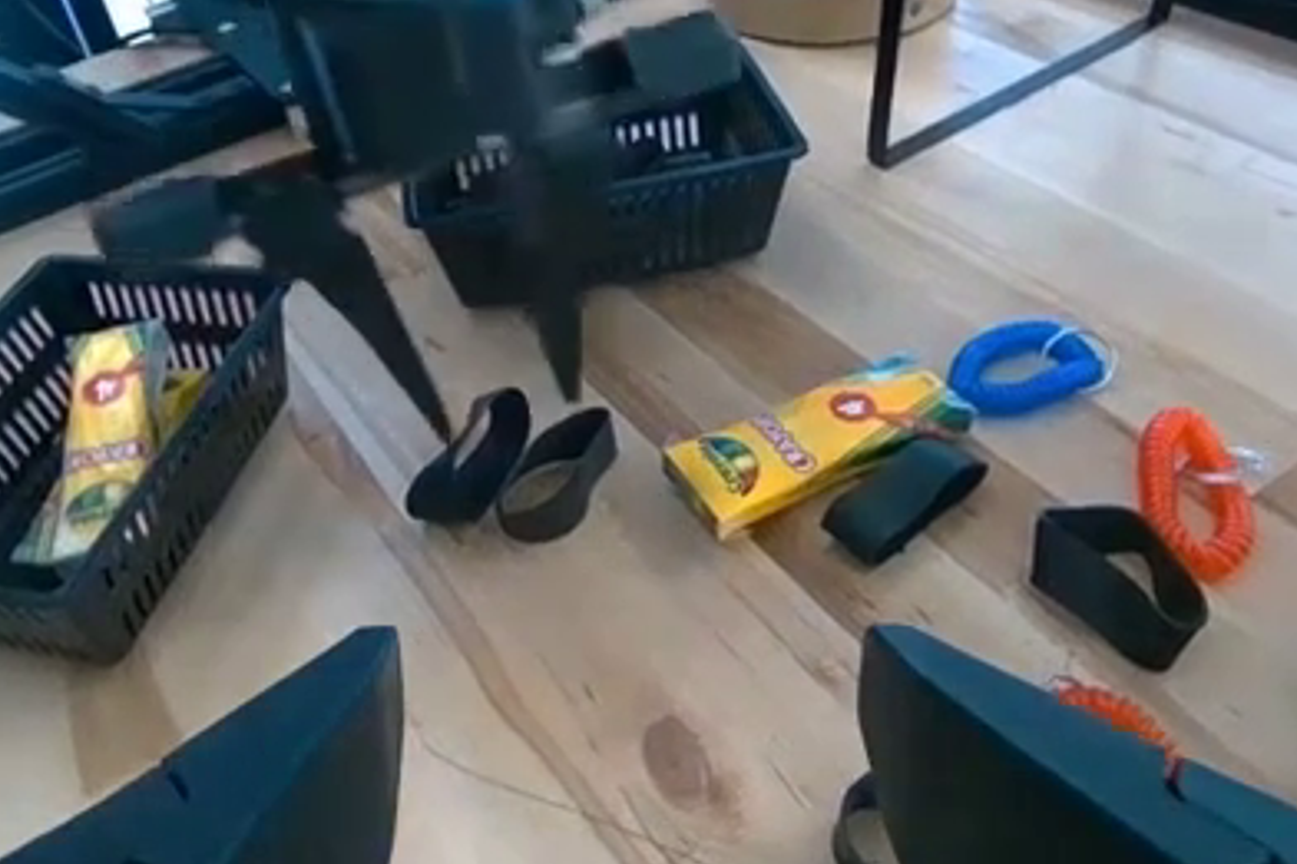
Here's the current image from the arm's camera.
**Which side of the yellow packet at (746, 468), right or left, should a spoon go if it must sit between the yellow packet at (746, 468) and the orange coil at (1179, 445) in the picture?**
Right

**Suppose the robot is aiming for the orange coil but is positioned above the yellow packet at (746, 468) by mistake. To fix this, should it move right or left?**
Right

